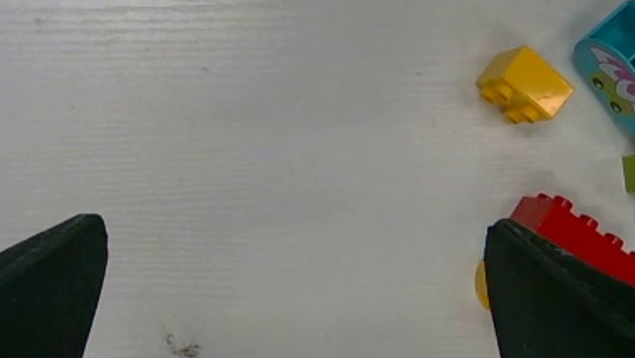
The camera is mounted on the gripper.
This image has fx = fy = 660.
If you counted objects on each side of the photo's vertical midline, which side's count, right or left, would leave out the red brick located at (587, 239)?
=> left
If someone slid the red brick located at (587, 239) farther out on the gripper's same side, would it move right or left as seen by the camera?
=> right
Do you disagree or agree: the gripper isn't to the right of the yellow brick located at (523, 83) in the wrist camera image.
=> agree
